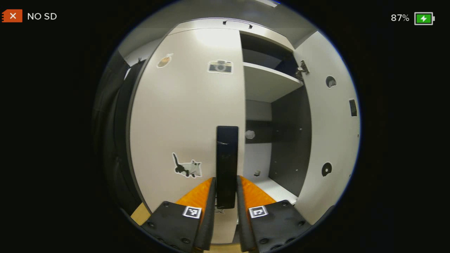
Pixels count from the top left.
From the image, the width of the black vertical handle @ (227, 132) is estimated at 0.027 meters.
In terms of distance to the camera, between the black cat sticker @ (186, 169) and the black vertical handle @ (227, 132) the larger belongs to the black cat sticker.
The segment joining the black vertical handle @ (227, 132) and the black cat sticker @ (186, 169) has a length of 0.109 meters.
